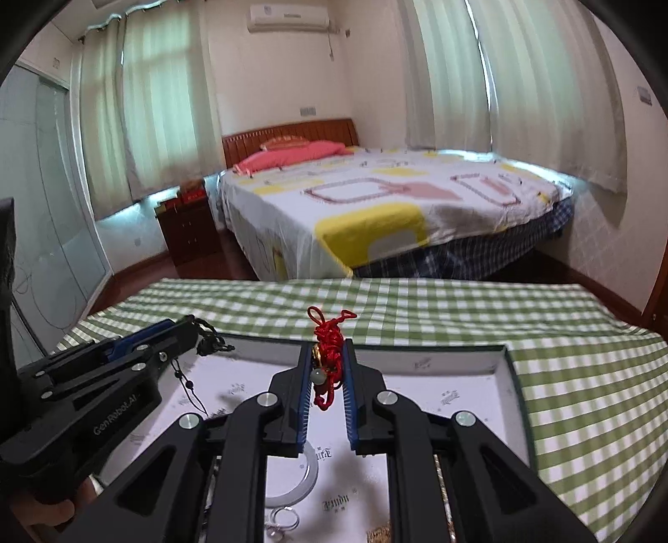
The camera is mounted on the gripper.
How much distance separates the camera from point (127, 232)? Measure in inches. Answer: It's 72.3 inches away.
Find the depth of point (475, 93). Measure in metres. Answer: It's about 1.009 metres away.
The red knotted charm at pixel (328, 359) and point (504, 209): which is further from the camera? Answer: The more distant is point (504, 209).
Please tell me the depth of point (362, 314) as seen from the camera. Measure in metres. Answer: 0.318 metres or so.
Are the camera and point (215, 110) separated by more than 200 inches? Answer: no
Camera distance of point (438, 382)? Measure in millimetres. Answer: Its depth is about 204 millimetres.
